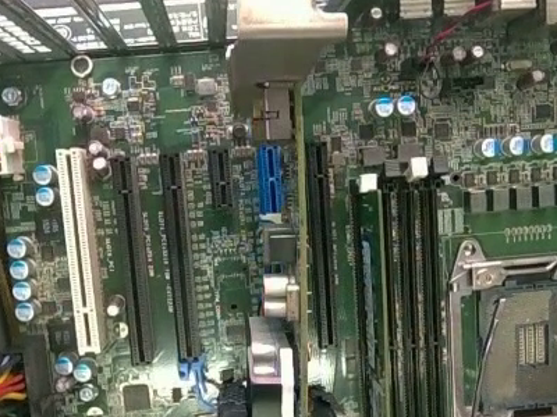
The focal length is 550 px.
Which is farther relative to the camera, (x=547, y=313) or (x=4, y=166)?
(x=547, y=313)

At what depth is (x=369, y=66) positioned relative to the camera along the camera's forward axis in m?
0.241

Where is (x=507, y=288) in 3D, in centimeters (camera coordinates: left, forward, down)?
(-10.3, 25.1, 3.6)

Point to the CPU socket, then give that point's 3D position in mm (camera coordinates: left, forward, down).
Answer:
(527, 339), at (-114, 255, 61)

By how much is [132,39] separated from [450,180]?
0.147 metres

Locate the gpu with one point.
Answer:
(277, 369)

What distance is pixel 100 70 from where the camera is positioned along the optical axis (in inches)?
9.06

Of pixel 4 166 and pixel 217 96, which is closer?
pixel 4 166

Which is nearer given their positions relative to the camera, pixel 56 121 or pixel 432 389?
pixel 56 121

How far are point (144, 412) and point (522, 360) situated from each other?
0.175m

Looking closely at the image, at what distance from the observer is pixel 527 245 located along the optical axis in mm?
253

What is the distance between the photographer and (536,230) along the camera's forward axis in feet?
0.829

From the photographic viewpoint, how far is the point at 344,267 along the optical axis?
0.244 meters

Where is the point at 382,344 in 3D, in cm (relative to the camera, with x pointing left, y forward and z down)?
(-4.6, 24.2, 6.0)

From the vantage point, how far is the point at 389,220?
0.241m

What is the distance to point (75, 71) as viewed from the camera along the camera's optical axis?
0.747 feet

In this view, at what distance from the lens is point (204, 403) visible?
24.0cm

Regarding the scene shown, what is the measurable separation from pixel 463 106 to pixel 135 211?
150mm

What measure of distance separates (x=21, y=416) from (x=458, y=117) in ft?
0.732
